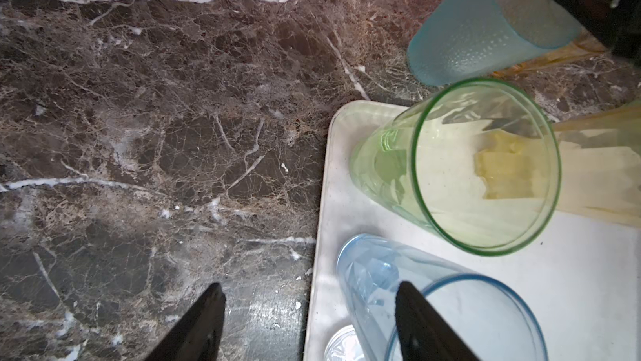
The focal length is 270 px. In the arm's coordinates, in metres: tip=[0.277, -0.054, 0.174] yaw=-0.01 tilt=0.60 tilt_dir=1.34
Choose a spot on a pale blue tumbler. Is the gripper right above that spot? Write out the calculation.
Pale blue tumbler: pixel (497, 22)
Going straight down, the gripper lands at: (280, 222)
Gap right in the picture ≈ 0.143 m
Gap up in the picture ≈ 0.137 m
Picture right, in the arm's axes = (cos(yaw), sin(yaw)) = (cos(-0.01), sin(-0.01)) = (1.000, -0.010)
Picture up, in the arm's axes = (-sin(yaw), cos(yaw)) = (0.010, 1.000)
Move = gap right × picture right + gap up × picture up = 0.143 × (1.000, -0.010) + 0.137 × (0.010, 1.000) = (0.144, 0.136) m
Goal = tip + move = (0.277, -0.054) + (0.144, 0.136) = (0.421, 0.082) m
Length of the move = √(0.144² + 0.136²) = 0.198 m
Lined up (within 0.02 m)? 0.198 ≥ 0.02, so no
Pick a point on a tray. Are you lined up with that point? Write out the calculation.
Tray: pixel (580, 275)
Going straight down, the gripper lands at: (280, 222)
Gap right in the picture ≈ 0.332 m
Gap up in the picture ≈ -0.063 m
Picture right, in the arm's axes = (cos(yaw), sin(yaw)) = (cos(-0.01), sin(-0.01)) = (1.000, -0.010)
Picture up, in the arm's axes = (-sin(yaw), cos(yaw)) = (0.010, 1.000)
Move = gap right × picture right + gap up × picture up = 0.332 × (1.000, -0.010) + (-0.063) × (0.010, 1.000) = (0.331, -0.066) m
Goal = tip + move = (0.277, -0.054) + (0.331, -0.066) = (0.608, -0.120) m
Length of the move = √(0.331² + (-0.066)²) = 0.338 m
Lined up (within 0.02 m)? 0.338 ≥ 0.02, so no
